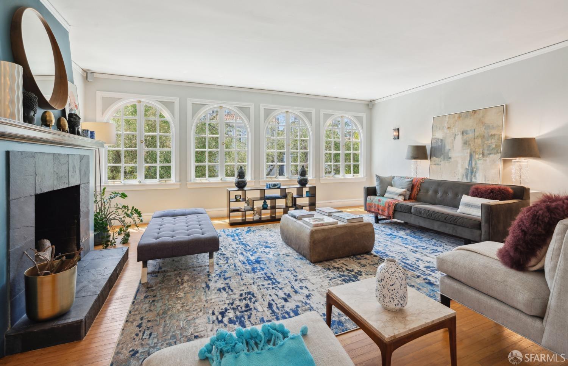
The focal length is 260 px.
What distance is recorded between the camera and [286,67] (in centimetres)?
438

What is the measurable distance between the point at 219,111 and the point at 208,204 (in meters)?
1.93

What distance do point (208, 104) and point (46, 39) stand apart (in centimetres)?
290

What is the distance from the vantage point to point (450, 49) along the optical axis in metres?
3.68

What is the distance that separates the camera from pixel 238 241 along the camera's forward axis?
3770 mm

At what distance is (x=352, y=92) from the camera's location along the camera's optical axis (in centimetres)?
599

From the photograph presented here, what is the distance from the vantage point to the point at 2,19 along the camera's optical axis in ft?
6.45

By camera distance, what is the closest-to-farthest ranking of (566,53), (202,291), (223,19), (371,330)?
(371,330)
(202,291)
(223,19)
(566,53)

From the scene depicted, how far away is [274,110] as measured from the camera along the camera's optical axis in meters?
5.91

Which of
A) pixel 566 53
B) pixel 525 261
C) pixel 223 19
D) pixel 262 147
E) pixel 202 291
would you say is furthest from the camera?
pixel 262 147

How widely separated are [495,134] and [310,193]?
3.30 meters

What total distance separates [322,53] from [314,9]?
44.9 inches

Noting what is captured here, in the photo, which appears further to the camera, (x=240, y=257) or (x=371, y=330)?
(x=240, y=257)

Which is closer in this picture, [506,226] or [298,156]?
[506,226]

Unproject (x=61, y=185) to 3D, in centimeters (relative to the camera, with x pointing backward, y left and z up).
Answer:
(-233, 198, -2)

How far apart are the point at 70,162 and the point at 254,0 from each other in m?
2.39

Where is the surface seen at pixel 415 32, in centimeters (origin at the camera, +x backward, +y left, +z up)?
(-322, -161, 184)

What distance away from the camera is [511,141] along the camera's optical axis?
3.76m

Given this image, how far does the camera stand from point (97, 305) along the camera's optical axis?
78.3 inches

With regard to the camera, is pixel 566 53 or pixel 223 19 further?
pixel 566 53

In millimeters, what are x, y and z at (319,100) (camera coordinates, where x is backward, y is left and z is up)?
(-6297, -841, 1986)

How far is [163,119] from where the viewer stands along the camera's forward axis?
5074 mm

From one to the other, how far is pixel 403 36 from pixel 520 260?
293cm
